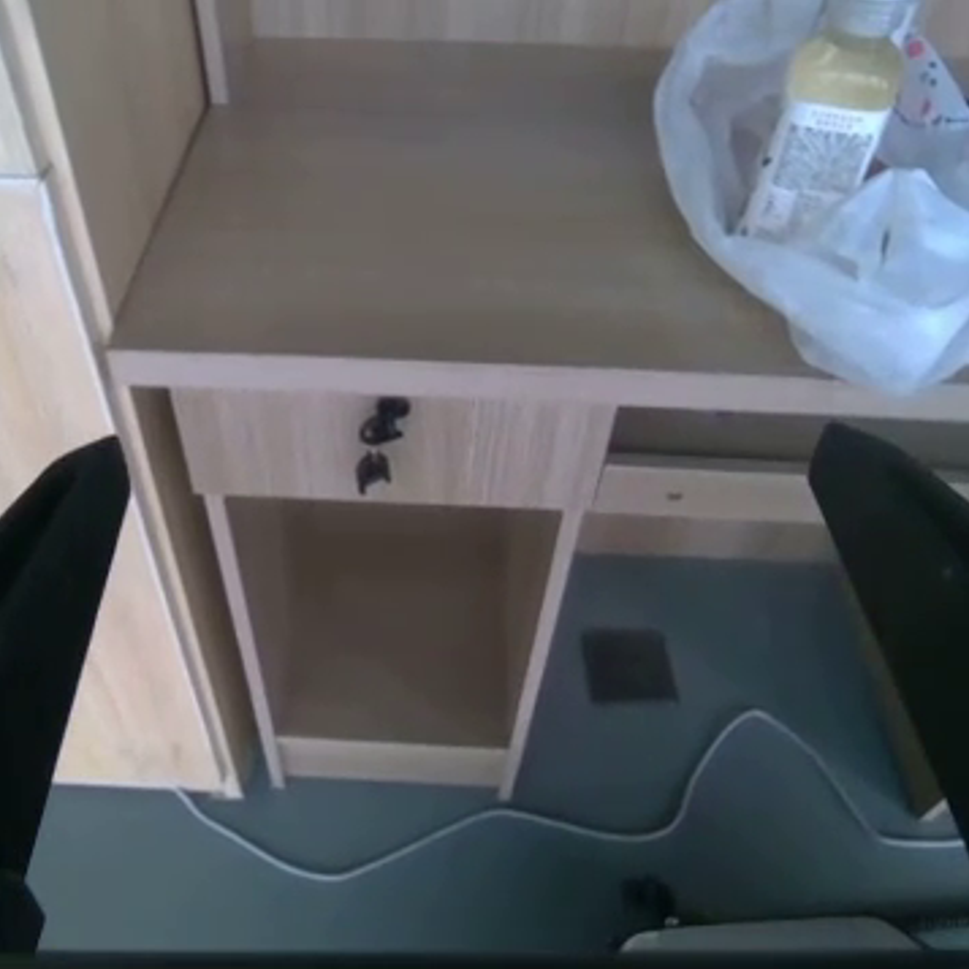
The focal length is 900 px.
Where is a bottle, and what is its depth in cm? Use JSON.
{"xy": [845, 77], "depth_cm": 47.2}
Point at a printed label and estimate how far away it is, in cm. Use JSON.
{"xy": [821, 147], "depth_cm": 49.7}
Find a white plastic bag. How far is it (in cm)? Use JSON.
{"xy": [880, 280], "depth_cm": 46.9}
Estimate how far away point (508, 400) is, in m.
0.54
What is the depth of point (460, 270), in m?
0.56
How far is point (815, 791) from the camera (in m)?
0.99
